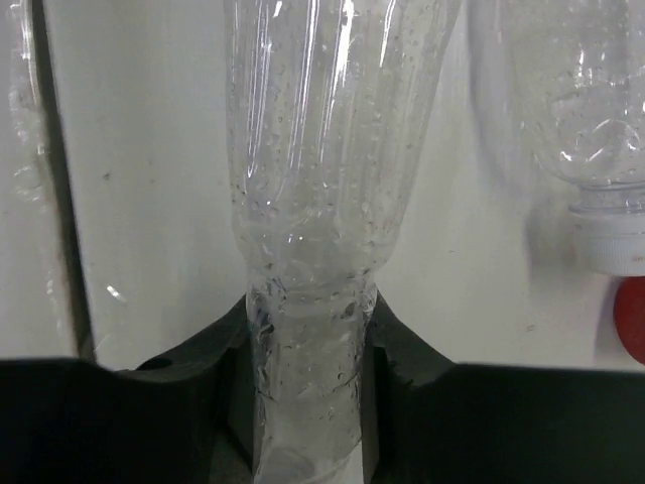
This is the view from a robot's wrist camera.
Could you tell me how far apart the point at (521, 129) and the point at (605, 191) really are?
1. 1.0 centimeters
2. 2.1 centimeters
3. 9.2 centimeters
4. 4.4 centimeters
4. 4.4 centimeters

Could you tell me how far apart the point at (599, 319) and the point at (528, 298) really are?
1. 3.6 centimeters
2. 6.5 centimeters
1. 3.6 centimeters

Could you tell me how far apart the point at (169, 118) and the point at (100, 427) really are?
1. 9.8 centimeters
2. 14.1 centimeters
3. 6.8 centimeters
2. 14.1 centimeters

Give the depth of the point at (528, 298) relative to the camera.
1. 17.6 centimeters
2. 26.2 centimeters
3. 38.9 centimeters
1. 17.6 centimeters

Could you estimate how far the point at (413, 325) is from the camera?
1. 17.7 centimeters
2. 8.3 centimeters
1. 17.7 centimeters

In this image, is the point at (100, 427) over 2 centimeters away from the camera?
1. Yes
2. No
1. Yes

